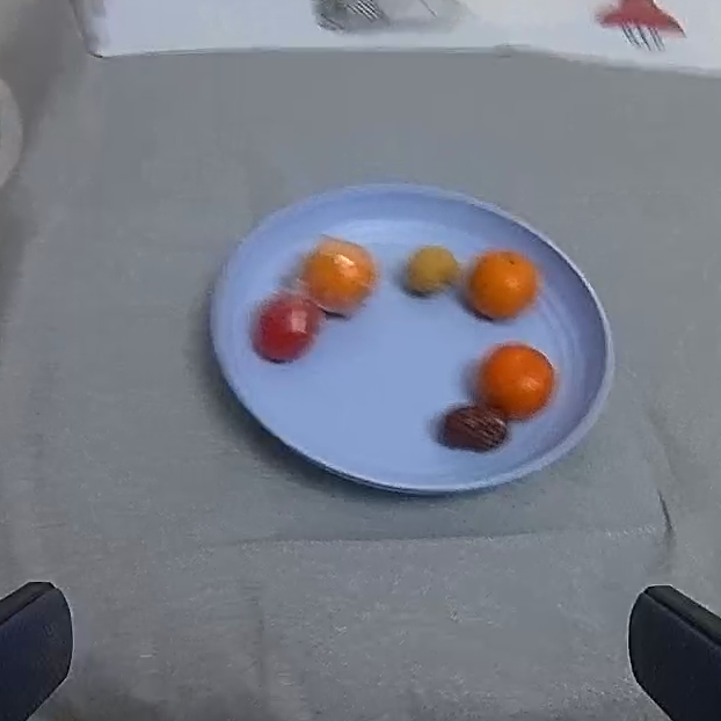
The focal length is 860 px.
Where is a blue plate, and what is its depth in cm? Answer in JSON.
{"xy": [365, 402], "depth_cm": 42.4}
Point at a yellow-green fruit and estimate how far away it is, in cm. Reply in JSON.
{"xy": [429, 272], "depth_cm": 46.5}
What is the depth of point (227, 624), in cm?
35.4
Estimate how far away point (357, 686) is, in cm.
34.3
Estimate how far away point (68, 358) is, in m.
0.431
